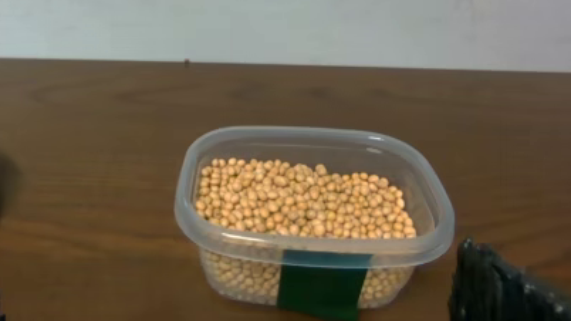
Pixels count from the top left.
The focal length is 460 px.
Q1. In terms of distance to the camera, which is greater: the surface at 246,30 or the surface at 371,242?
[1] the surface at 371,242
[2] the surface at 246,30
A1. [2]

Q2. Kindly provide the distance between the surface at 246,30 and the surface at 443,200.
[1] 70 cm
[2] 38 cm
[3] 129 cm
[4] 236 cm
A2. [2]

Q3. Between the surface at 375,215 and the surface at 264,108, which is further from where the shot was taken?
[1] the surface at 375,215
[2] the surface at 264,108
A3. [2]

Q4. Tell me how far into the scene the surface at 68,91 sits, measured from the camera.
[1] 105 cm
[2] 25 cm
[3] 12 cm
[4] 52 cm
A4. [4]

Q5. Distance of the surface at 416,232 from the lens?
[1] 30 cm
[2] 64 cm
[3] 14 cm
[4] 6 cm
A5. [1]

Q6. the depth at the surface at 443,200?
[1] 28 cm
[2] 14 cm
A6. [1]

